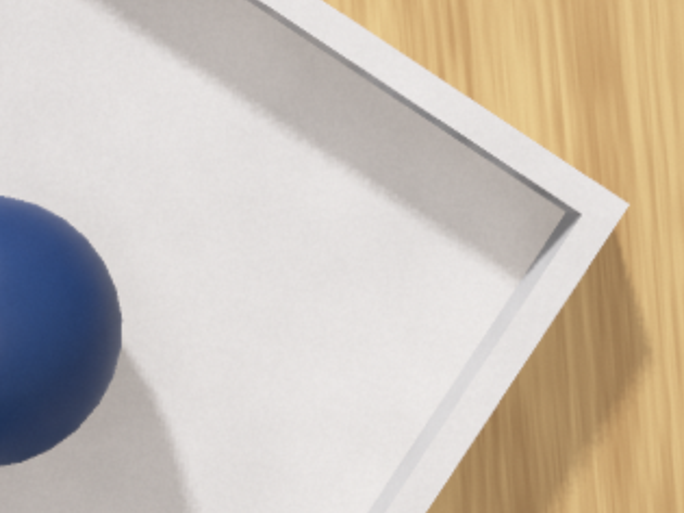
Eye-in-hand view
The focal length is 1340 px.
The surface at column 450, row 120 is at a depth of 9 inches.
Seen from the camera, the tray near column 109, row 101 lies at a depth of 9 inches.
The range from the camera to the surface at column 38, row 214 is 8 inches.
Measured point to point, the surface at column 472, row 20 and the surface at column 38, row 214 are 3 inches apart.
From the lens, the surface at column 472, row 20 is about 9 inches away.
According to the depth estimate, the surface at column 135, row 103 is 9 inches from the camera.
